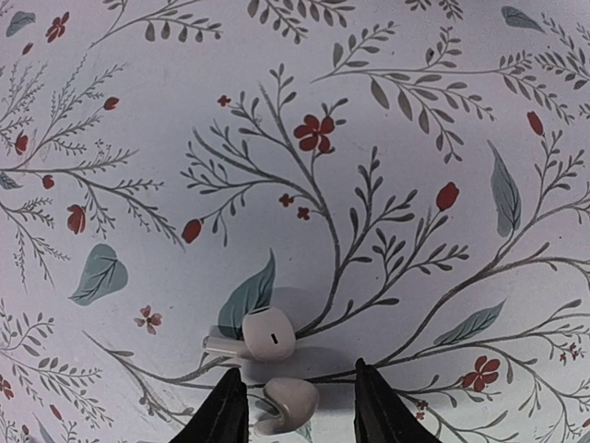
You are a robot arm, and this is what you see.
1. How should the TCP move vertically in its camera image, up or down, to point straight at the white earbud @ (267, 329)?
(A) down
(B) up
B
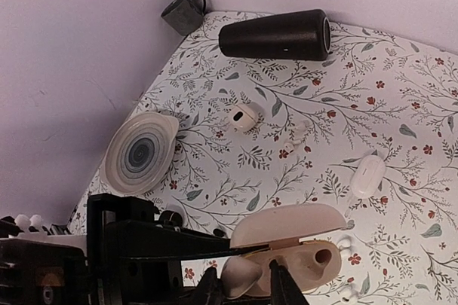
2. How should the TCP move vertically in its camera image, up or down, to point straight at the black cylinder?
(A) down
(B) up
B
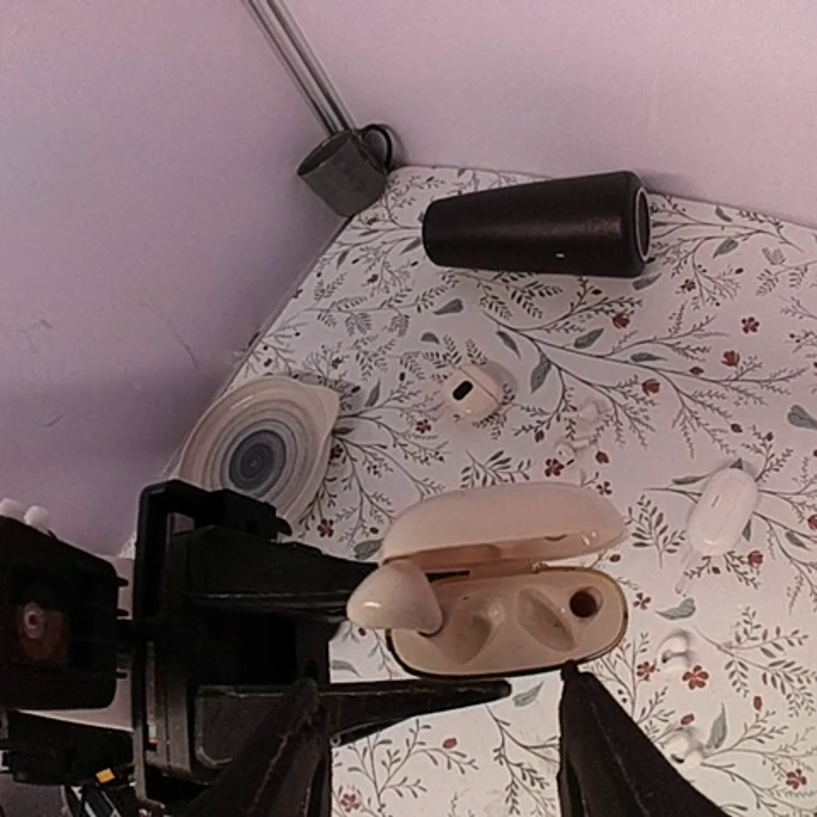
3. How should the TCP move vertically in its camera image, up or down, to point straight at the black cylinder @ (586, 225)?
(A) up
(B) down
A
